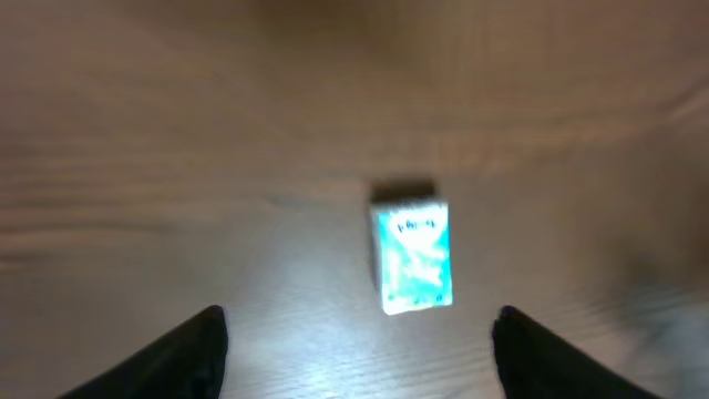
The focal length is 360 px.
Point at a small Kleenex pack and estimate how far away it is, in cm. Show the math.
Pixel: (410, 223)
Edges: (377, 259), (449, 253)
Span in pixels = √((449 - 377)² + (259 - 253)²) = 72 px
Real span ≈ 5.1 cm
Depth = focal length × real span / span in pixels = 360 × 5.1 / 72 = 25.5 cm
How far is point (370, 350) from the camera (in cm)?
28.6
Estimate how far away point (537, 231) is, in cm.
29.5
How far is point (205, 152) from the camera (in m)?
0.246
